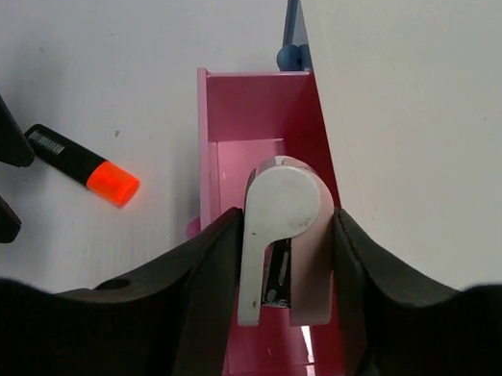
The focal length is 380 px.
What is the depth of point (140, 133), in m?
0.341
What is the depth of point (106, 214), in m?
0.308
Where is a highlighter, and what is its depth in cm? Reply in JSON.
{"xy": [82, 164], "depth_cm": 30.6}
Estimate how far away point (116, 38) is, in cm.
37.8
